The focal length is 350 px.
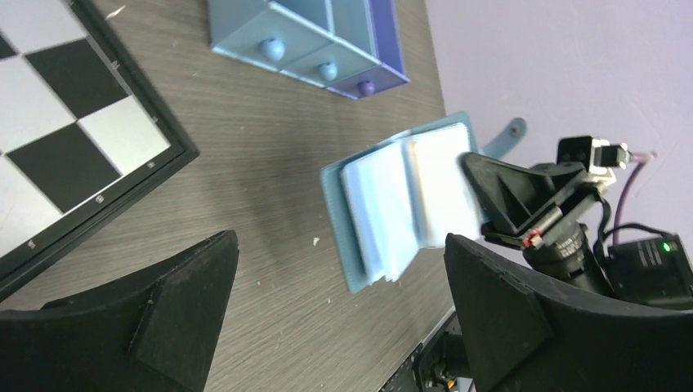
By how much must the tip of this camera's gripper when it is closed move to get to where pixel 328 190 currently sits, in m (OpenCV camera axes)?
(-0.010, -0.023, 0.098)

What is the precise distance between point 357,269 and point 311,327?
108 mm

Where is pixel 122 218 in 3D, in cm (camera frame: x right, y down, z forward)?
(-13.6, 1.3, 21.2)

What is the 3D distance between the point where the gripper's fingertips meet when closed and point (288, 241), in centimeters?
18.5

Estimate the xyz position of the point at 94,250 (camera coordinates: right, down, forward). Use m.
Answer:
(-0.143, 0.030, 0.198)

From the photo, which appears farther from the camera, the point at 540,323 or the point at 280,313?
the point at 280,313

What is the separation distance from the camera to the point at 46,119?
0.172 metres

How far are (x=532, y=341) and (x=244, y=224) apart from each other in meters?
0.242

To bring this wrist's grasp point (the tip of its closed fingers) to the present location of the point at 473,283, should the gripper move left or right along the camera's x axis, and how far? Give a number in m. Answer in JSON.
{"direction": "right", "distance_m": 0.045}

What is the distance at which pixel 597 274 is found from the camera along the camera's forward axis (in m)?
0.329

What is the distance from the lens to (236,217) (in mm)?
281

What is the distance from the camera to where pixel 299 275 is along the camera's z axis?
330 millimetres

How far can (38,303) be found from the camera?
175mm

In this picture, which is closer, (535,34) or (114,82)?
(114,82)

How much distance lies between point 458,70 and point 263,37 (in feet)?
1.991

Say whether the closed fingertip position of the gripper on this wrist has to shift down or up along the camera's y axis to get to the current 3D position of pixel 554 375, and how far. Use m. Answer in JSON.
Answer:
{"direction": "down", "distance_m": 0.019}

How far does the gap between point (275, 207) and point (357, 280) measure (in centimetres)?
10.5

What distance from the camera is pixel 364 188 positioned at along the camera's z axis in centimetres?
24.9

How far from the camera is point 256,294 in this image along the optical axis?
28.6 centimetres

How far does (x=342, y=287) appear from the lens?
381mm

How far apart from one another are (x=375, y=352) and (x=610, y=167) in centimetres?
31.8

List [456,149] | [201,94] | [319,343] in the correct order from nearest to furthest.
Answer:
[201,94] < [456,149] < [319,343]

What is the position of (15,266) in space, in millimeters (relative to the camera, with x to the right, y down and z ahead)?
(-146, 31, 155)

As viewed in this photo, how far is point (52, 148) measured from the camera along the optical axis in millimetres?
172

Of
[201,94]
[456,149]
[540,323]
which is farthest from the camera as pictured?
[456,149]

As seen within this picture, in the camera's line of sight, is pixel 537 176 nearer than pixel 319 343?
Yes

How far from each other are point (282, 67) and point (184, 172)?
0.149 meters
